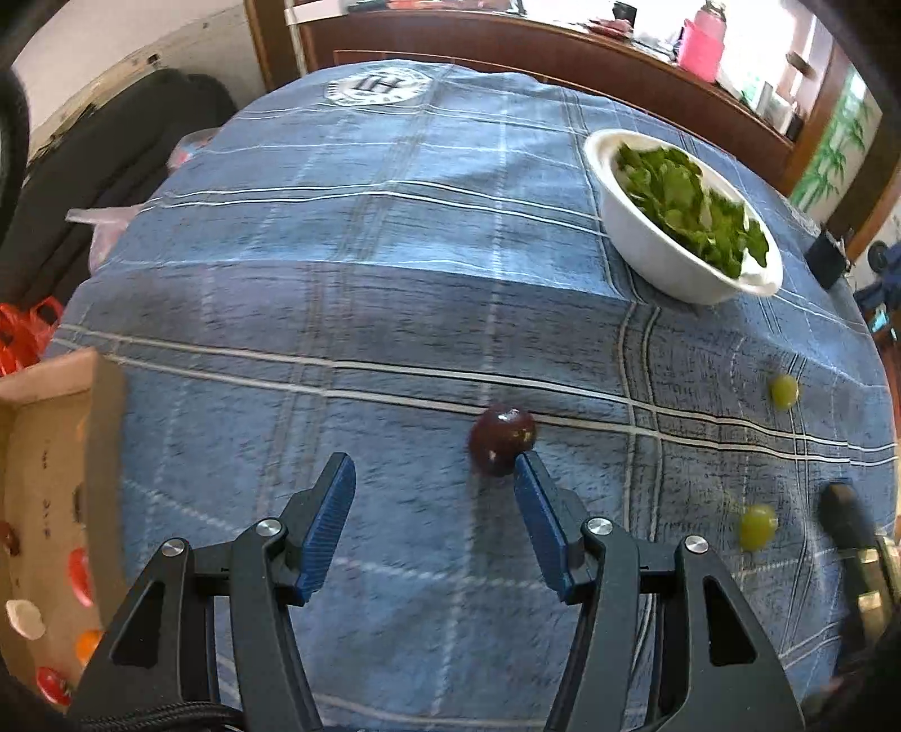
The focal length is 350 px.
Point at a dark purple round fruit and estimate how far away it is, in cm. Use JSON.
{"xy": [505, 431], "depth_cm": 12.3}
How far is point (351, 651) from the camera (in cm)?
10.3
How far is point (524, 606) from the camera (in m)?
0.111
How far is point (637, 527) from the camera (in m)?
0.122
